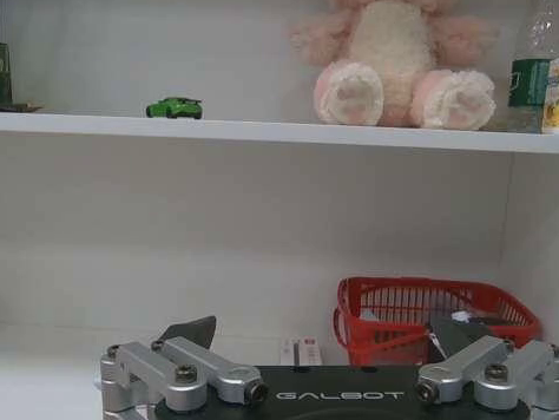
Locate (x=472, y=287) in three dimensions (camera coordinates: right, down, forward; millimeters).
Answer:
(301, 121, 708)

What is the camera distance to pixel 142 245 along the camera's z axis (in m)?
0.75

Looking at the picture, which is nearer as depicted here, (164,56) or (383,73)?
(383,73)

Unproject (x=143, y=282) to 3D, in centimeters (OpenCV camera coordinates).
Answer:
(-22.1, 11.8, 76.4)

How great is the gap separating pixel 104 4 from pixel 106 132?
0.32 m

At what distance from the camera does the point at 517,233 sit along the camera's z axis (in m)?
0.66

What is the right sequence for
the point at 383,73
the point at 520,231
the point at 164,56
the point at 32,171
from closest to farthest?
the point at 383,73, the point at 520,231, the point at 164,56, the point at 32,171

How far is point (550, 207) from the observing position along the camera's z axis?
1.859 feet

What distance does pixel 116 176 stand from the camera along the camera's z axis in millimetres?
737

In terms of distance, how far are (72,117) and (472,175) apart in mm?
547

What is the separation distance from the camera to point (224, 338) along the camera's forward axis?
759mm

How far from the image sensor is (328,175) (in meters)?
0.71

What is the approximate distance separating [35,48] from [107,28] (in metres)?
0.12

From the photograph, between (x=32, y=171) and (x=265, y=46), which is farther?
(x=32, y=171)

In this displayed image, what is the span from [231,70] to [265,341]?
1.400ft

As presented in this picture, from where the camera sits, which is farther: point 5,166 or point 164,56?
point 5,166

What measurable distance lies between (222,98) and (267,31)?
0.384 feet

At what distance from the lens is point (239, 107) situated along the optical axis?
70.3cm

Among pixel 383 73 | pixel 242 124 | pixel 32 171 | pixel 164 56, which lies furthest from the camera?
pixel 32 171

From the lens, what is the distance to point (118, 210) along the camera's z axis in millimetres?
746

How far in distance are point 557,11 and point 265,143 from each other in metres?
0.41

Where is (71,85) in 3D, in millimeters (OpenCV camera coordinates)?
(-314, -188, 718)

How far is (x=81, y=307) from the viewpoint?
30.70 inches
